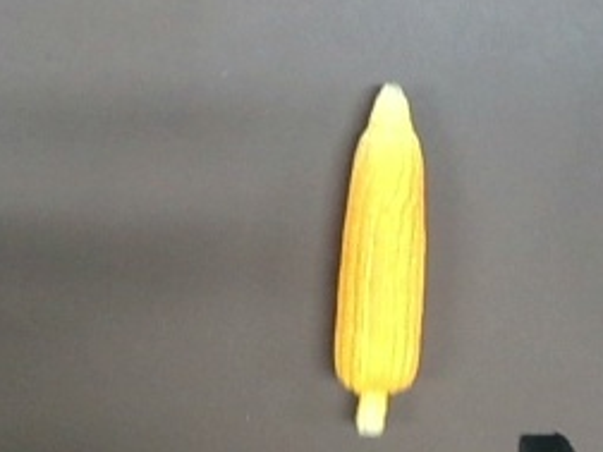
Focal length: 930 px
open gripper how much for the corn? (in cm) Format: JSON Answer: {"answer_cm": 4.5}
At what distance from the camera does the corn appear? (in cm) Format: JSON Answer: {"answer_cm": 52.9}
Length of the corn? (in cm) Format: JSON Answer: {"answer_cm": 20.9}
